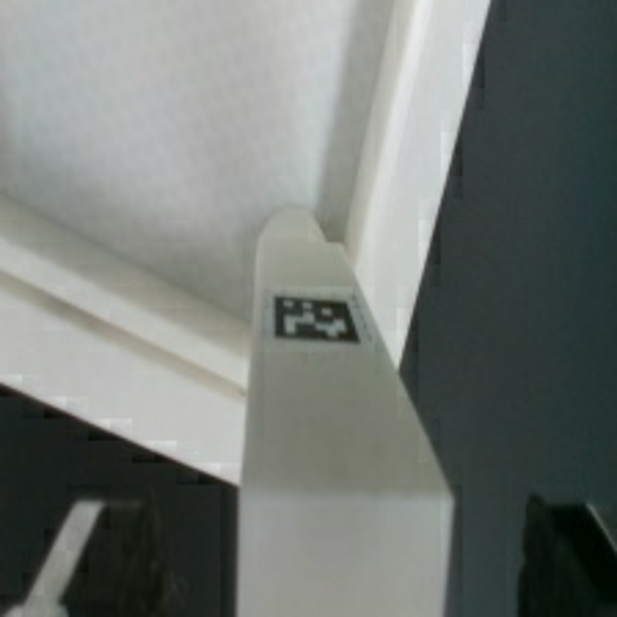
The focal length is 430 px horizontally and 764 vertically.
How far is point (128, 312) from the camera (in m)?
0.159
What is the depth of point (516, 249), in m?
0.207
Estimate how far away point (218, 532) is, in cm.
21.0
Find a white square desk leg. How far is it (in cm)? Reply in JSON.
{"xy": [345, 499], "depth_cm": 6.5}
